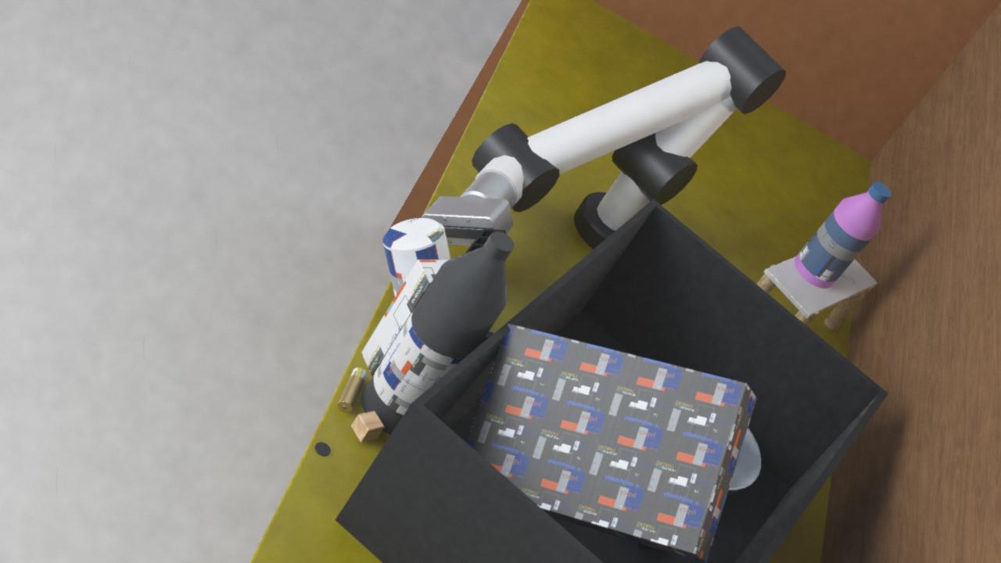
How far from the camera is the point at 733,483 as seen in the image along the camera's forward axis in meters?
2.237

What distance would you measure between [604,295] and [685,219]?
36.0cm

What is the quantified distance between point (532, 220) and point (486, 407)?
603 mm

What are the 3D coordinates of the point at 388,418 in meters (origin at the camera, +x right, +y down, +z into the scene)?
(-0.136, 0.166, 2.042)

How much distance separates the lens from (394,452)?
1836 millimetres

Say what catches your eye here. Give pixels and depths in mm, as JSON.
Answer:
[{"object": "box", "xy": [613, 439], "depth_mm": 1859}, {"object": "battery", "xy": [352, 390], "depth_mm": 2054}]

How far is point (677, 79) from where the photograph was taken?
2360 millimetres

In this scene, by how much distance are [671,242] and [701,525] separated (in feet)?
1.830

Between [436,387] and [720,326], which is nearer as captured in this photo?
[436,387]

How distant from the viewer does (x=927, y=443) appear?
6.947ft

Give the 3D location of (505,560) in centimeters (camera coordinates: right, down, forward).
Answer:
(0.5, 30.1, 181.7)

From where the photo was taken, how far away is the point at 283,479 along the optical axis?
2844 millimetres

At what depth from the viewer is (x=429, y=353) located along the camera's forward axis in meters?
1.963

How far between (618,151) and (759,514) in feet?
1.829

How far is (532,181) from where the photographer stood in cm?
230.8

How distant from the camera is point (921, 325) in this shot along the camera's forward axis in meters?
2.359

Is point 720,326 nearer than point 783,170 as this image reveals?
Yes

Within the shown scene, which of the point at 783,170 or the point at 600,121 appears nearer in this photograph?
the point at 600,121
